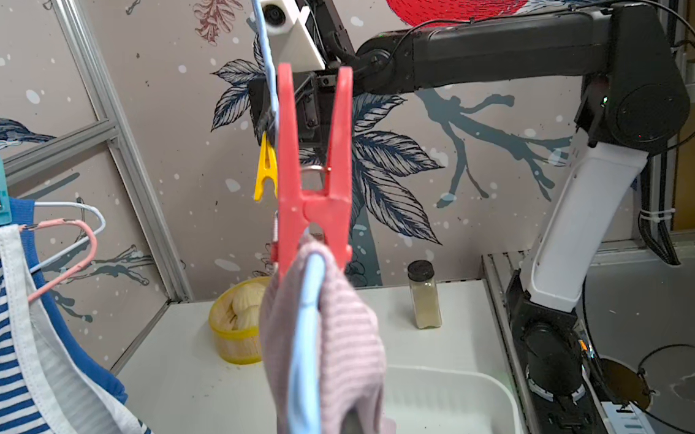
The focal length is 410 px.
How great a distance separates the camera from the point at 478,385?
0.557 metres

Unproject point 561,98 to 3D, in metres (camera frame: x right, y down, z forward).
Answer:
(0.371, -0.196, 0.744)

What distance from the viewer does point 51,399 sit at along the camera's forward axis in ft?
0.911

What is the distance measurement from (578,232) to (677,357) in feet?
0.948

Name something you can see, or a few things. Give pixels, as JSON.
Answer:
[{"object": "light-blue hanger", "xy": [312, 385]}]

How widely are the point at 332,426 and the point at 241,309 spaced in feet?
2.535

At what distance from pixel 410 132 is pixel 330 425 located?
30.13 inches

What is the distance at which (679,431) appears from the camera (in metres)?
0.523

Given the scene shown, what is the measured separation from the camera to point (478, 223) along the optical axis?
0.867 metres

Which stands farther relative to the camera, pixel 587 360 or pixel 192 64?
pixel 192 64

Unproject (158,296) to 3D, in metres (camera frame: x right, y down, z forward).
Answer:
(-0.473, 0.183, 1.008)

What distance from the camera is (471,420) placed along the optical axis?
571 mm

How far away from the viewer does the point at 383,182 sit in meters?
0.853

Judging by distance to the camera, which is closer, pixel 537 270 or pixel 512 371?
pixel 537 270

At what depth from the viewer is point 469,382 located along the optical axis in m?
0.565

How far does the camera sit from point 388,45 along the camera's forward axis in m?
0.426

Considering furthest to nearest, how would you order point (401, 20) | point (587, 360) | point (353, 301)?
point (401, 20), point (587, 360), point (353, 301)

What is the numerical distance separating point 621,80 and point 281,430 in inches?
17.16
